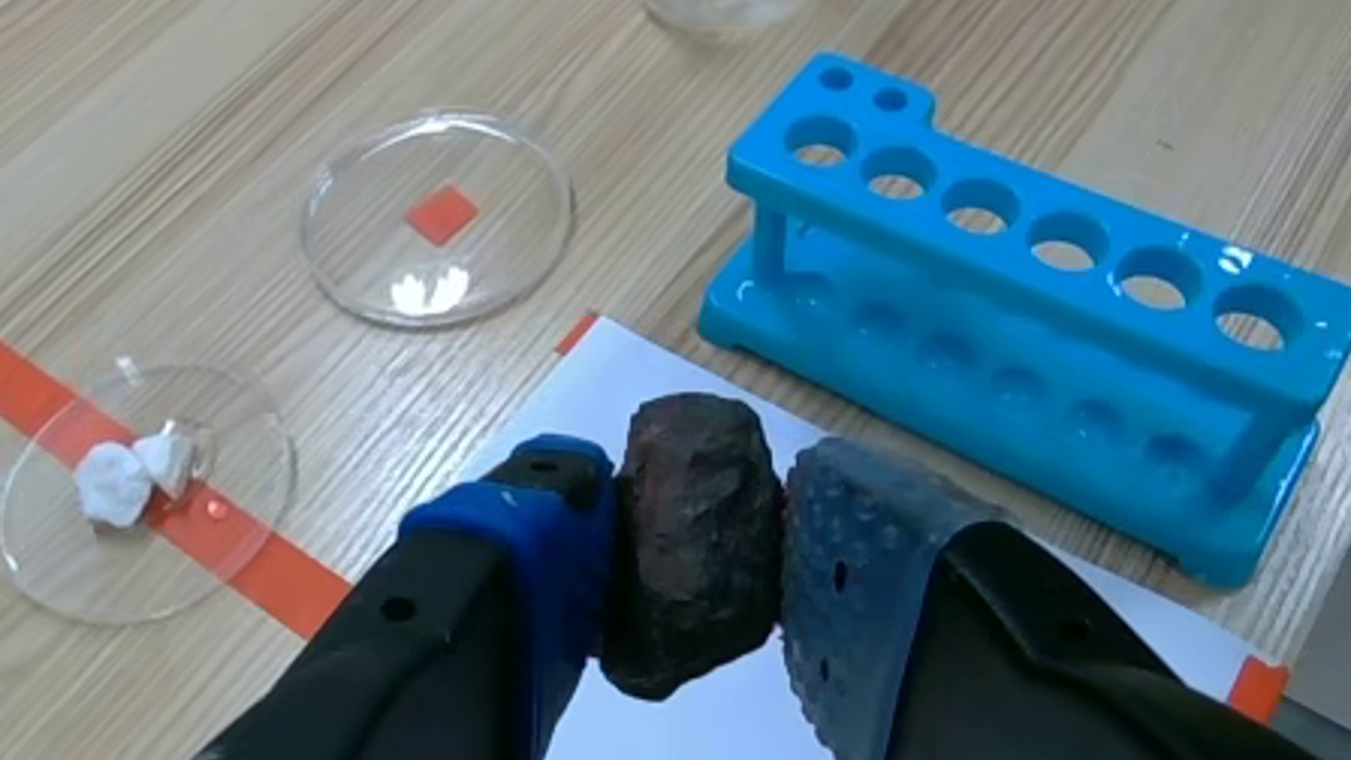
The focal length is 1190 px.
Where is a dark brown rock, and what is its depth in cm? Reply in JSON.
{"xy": [698, 538], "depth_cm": 11.7}
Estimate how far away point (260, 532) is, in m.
0.346
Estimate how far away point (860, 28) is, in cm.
43.1
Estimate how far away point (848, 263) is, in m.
0.355
